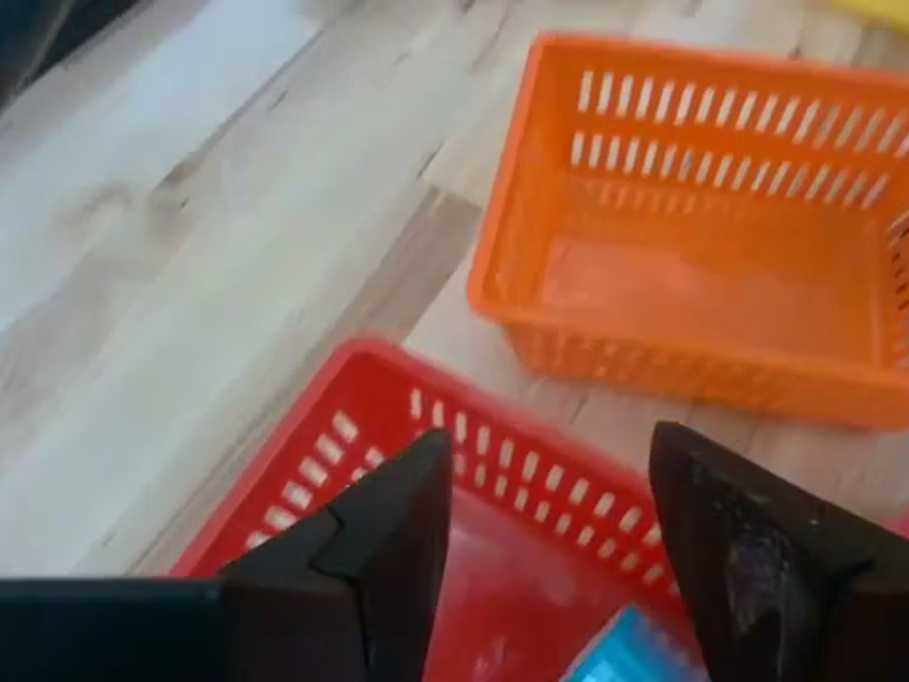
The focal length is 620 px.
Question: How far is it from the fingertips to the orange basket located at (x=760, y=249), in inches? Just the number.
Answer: 6.5

